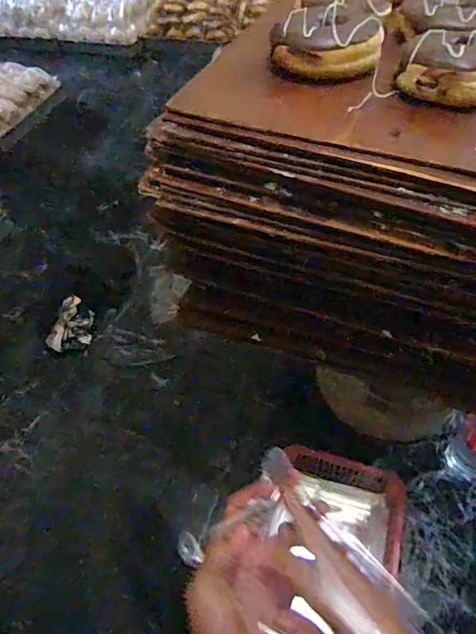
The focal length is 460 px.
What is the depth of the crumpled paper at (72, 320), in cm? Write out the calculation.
Opposite edges: (80, 298), (57, 353)
Actual size ~ 13.5 cm
Size in the image = sqrt((80 - 57)**2 + (353 - 298)**2) = 60 px
Distance from the camera = focal length * actual size / size in the image = 460 * 13.5 / 60 = 103.5 cm
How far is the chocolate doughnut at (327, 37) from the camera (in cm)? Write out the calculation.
Opposite edges: (269, 42), (383, 41)
Actual size ~ 10.4 cm
Size in the image = sqrt((383 - 269)**2 + (42 - 41)**2) = 114 px
Distance from the camera = focal length * actual size / size in the image = 460 * 10.4 / 114 = 42.0 cm
